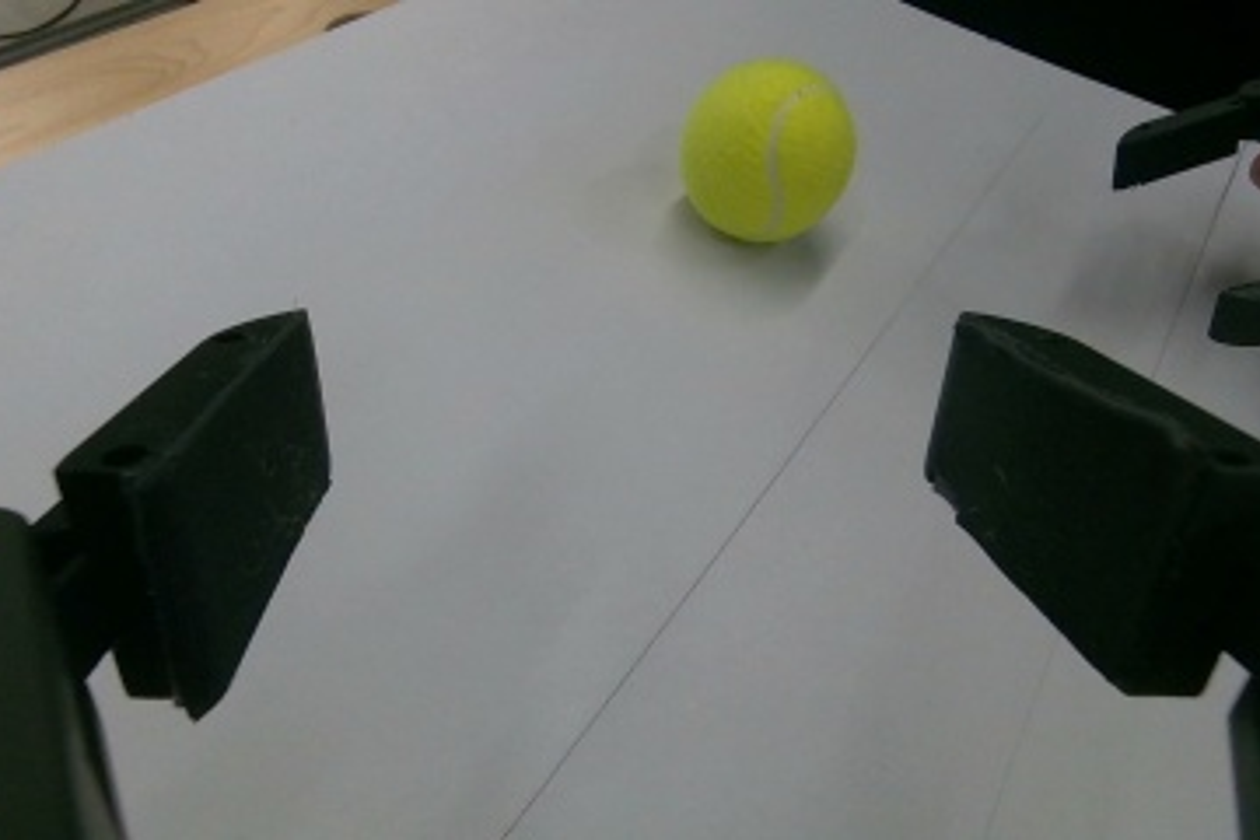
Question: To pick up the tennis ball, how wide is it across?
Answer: Around 2.5 in

